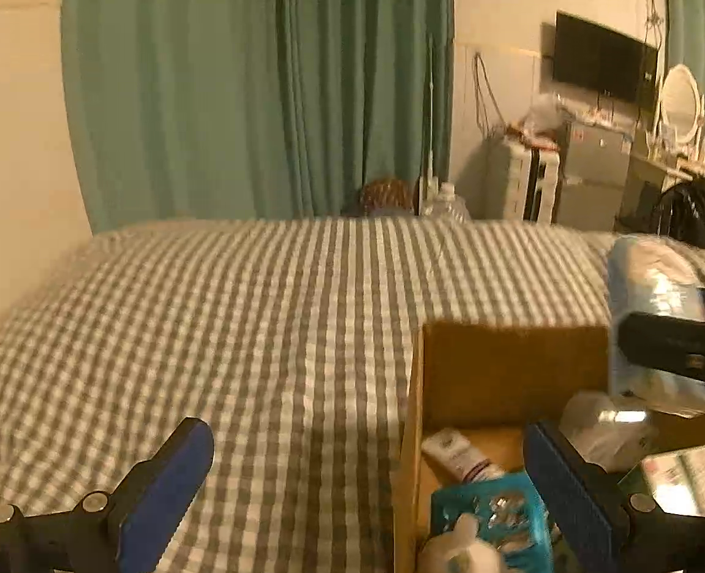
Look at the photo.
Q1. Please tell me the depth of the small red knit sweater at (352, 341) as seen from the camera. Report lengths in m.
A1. no small red knit sweater in view

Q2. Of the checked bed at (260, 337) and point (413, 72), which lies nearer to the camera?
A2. the checked bed at (260, 337)

